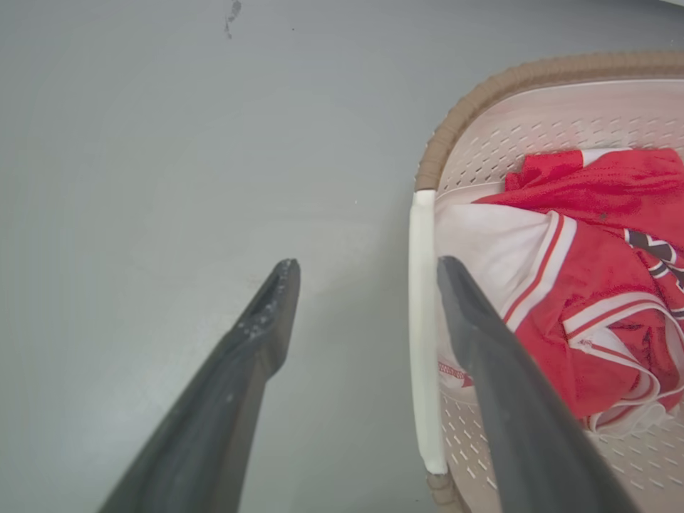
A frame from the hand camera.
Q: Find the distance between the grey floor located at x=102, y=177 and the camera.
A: approximately 14.6 inches
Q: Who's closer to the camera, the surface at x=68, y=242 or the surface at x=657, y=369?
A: the surface at x=657, y=369
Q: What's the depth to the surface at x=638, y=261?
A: approximately 9.2 inches
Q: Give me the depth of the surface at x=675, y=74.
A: approximately 6.2 inches
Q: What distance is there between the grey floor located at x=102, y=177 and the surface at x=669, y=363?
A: approximately 21.4 inches
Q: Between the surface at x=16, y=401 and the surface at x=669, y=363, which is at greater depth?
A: the surface at x=16, y=401
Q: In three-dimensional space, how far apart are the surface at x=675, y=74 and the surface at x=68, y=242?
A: approximately 19.8 inches
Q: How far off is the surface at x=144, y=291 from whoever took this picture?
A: approximately 14.1 inches
